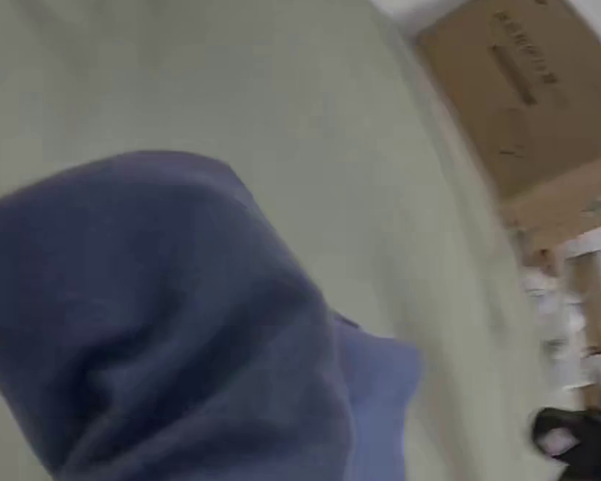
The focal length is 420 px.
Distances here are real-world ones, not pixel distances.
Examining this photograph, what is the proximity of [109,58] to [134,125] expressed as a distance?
1.78 inches

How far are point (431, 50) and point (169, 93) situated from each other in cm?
104.9

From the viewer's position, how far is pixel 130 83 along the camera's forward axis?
0.186 meters

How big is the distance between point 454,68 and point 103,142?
1120 millimetres

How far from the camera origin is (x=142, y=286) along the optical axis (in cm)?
6.8

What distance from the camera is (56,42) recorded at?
168mm

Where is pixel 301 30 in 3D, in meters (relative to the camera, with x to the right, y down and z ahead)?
(0.008, -0.183, 0.339)

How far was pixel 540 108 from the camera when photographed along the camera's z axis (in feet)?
3.200

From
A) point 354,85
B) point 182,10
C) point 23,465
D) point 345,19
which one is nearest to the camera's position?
point 23,465

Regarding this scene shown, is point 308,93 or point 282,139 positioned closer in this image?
point 282,139

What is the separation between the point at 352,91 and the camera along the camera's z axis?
0.348 metres

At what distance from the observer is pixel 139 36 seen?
0.206 metres

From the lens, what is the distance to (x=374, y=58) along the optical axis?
17.15 inches

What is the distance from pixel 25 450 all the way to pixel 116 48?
0.193m

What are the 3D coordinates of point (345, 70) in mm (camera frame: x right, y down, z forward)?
(44, -152, 360)

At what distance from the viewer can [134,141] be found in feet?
0.565

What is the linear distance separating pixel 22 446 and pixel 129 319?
77mm

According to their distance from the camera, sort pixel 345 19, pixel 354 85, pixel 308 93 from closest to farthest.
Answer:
pixel 308 93 < pixel 354 85 < pixel 345 19

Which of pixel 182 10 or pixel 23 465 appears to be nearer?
pixel 23 465

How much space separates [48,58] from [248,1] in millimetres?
195

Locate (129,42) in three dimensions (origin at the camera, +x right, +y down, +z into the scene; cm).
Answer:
(-8.4, -11.1, 19.9)

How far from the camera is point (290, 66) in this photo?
29.5 cm
